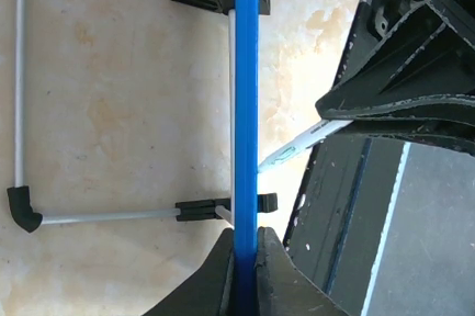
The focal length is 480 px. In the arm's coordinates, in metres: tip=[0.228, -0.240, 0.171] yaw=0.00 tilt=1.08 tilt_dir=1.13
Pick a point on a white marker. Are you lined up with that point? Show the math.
White marker: pixel (326, 127)
Going straight down, the gripper lands at: (75, 222)
Gap right in the image ≈ 0.108 m
Gap up in the image ≈ 0.054 m
Image right, in the arm's axes = (cos(yaw), sin(yaw)) = (cos(0.00), sin(0.00)) = (1.000, 0.000)
Image up, in the arm's axes = (-sin(yaw), cos(yaw)) = (0.000, 1.000)
Move = gap right × image right + gap up × image up = 0.108 × (1.000, 0.000) + 0.054 × (0.000, 1.000) = (0.108, 0.054) m
Goal = tip + move = (0.228, -0.240) + (0.108, 0.054) = (0.336, -0.186) m
Distance to move = √(0.108² + 0.054²) = 0.121 m
Lined up (within 0.02 m)? 0.121 ≥ 0.02, so no
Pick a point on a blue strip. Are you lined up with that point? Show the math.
Blue strip: pixel (248, 244)
Going straight down, the gripper lands at: (75, 222)
Gap right in the image ≈ -0.021 m, ignoring height (the point only appears right of the landing spot because of the viewpoint)
Gap up in the image ≈ 0.001 m
Image right, in the arm's axes = (cos(yaw), sin(yaw)) = (cos(0.00), sin(0.00)) = (1.000, 0.000)
Image up, in the arm's axes = (-sin(yaw), cos(yaw)) = (0.000, 1.000)
Move = gap right × image right + gap up × image up = -0.021 × (1.000, 0.000) + 0.001 × (0.000, 1.000) = (-0.021, 0.001) m
Goal = tip + move = (0.228, -0.240) + (-0.021, 0.001) = (0.207, -0.239) m
Distance to move = √((-0.021)² + 0.001²) = 0.021 m
Lined up (within 0.02 m)? 0.021 ≥ 0.02, so no
